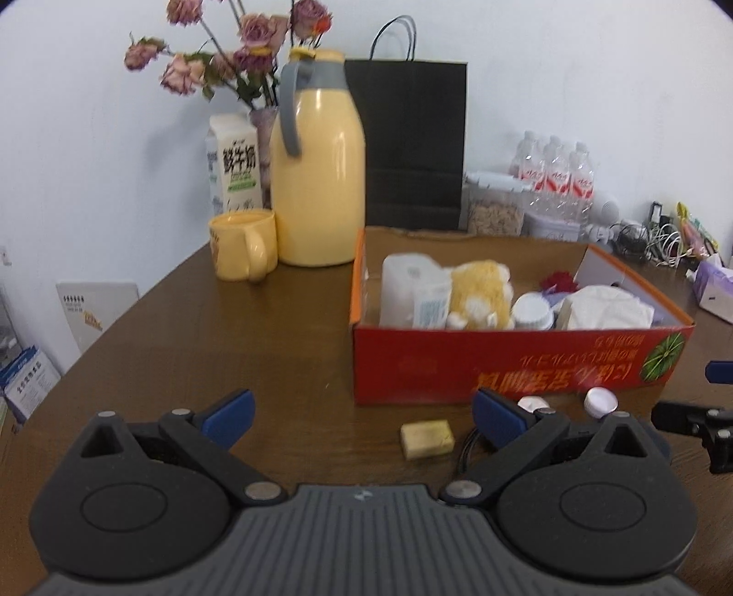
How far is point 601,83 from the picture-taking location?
1.661ft

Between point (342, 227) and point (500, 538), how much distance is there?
0.452 metres

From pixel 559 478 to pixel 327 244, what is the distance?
440 mm

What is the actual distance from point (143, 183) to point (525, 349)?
87.1cm

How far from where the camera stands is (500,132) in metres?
0.600

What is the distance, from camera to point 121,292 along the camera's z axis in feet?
2.700

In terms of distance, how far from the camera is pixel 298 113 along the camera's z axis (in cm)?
39.0

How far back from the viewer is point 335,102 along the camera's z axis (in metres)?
0.400

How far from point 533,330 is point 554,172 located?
553mm

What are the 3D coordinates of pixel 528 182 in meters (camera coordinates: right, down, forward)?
(0.326, -0.247, 0.593)

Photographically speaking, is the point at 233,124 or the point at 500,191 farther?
the point at 500,191

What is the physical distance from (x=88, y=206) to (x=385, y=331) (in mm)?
983

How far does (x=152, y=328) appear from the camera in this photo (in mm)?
336

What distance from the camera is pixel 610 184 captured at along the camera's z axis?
2.024ft

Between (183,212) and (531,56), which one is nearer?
(531,56)

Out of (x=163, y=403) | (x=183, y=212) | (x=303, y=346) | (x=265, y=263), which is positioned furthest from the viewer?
(x=183, y=212)

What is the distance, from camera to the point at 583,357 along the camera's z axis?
22.2 centimetres

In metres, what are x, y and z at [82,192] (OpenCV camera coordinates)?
(-0.801, -0.324, 0.686)

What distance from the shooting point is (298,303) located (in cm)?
39.1

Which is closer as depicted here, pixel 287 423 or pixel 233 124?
pixel 287 423

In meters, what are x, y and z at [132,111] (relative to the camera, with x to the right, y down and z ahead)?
(-0.567, -0.478, 0.591)

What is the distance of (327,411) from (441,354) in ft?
0.308

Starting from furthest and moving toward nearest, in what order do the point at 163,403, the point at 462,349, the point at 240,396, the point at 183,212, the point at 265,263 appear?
the point at 183,212 → the point at 265,263 → the point at 163,403 → the point at 462,349 → the point at 240,396
